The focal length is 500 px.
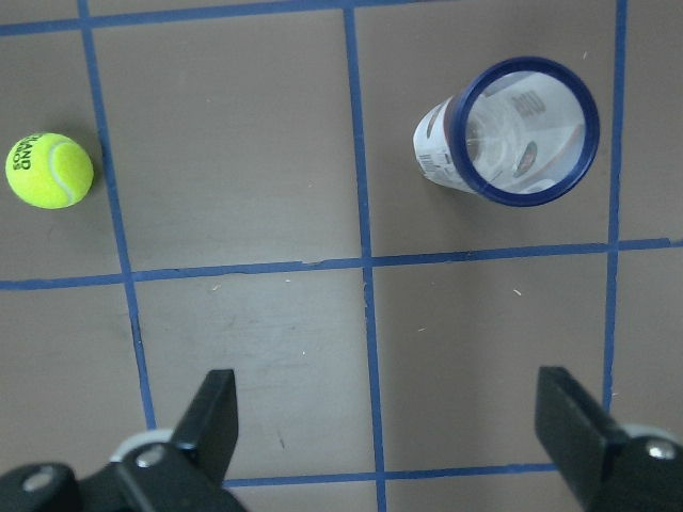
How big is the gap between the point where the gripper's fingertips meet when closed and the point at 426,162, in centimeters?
28.2

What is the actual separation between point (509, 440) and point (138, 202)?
455 millimetres

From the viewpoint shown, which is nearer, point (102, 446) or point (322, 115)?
point (322, 115)

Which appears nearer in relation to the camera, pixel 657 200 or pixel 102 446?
pixel 657 200

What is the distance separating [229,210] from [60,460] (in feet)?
1.117

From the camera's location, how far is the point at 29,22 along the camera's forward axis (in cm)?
45.4

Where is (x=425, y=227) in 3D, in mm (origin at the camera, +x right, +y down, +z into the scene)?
(73, -26, 489)

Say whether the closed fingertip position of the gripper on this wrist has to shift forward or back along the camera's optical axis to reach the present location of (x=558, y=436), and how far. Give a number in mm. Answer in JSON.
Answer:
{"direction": "back", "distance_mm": 31}

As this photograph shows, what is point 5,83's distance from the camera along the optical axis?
465 millimetres

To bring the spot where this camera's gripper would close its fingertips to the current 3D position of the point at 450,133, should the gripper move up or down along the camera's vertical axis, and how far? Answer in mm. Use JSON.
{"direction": "up", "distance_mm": 104}

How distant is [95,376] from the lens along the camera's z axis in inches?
20.65

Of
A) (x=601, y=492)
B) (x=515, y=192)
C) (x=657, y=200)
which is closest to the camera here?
(x=601, y=492)

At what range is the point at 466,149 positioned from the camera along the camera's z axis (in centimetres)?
26.6

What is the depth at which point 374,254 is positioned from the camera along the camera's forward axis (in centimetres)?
49.5

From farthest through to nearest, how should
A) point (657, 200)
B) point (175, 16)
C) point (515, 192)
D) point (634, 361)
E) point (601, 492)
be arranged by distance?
point (634, 361)
point (657, 200)
point (175, 16)
point (515, 192)
point (601, 492)

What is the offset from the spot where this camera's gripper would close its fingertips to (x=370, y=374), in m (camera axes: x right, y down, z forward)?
(0.010, 0.087, 0.362)

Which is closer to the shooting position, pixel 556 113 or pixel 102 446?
pixel 556 113

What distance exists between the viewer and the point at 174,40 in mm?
456

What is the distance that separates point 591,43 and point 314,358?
1.317ft

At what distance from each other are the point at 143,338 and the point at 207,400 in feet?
1.422

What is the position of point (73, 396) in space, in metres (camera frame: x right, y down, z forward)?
(-0.295, 0.151, 0.529)

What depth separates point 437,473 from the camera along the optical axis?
54.3 cm

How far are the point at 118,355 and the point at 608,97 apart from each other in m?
0.546

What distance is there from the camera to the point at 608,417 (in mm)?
113

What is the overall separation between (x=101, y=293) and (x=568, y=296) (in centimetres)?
47.1

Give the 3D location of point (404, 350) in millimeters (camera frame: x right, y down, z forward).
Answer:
(56, 99, 515)

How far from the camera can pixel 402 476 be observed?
545 millimetres
